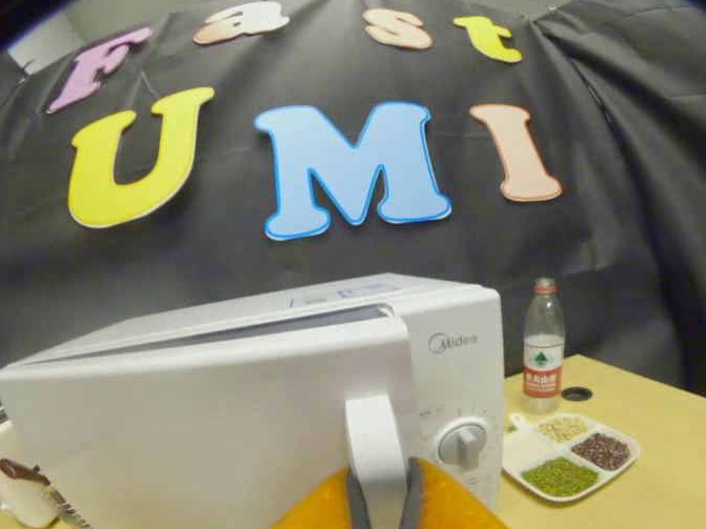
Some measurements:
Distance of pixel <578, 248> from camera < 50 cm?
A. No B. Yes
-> A. No
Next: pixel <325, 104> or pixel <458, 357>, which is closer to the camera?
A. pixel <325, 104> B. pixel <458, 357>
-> B. pixel <458, 357>
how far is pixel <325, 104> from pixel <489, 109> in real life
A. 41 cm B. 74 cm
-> A. 41 cm
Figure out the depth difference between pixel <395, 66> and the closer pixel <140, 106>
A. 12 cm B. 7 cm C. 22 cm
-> A. 12 cm
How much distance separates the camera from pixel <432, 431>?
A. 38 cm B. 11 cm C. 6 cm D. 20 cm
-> D. 20 cm
